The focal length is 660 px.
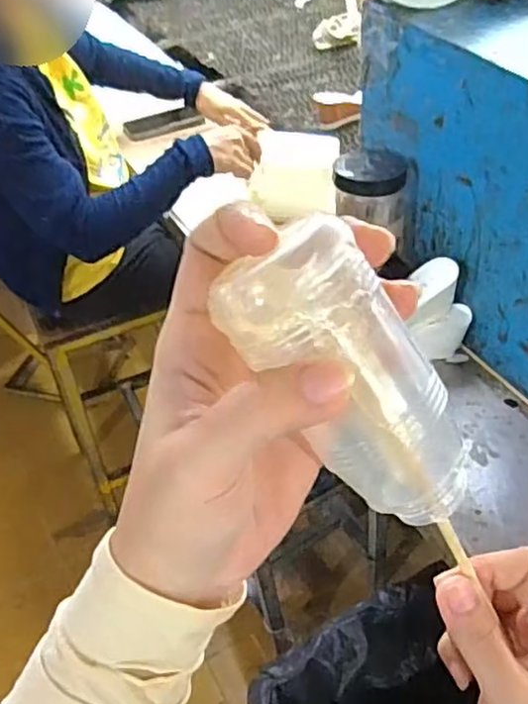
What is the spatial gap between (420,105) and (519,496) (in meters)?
0.469

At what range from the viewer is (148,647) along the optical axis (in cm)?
22.9

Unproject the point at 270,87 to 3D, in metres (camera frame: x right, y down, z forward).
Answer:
(0.025, -0.607, 1.663)

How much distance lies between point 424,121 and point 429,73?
0.052 meters

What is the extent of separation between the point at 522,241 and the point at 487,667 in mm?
573

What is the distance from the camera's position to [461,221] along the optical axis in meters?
0.812

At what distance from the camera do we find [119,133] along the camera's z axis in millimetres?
1465

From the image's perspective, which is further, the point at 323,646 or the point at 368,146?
the point at 368,146

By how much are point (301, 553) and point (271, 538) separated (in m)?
1.311

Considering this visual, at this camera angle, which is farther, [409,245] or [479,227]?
[409,245]

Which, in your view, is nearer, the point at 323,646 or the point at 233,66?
the point at 323,646

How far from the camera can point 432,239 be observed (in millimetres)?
871

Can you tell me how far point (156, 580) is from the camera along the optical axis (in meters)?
0.214

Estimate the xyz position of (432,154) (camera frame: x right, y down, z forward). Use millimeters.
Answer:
(205, -232, 818)

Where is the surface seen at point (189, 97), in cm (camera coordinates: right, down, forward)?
(-13.8, -48.8, 140.7)

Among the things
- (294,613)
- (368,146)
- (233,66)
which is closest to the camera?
(368,146)

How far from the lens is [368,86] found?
0.894 meters

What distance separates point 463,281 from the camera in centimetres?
84.6

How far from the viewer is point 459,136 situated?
0.765 metres

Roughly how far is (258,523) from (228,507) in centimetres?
4.0

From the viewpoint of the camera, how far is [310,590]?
4.794ft

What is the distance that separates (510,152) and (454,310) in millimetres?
218

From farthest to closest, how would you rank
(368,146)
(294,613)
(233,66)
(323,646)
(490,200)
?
(233,66) > (294,613) > (368,146) > (323,646) > (490,200)
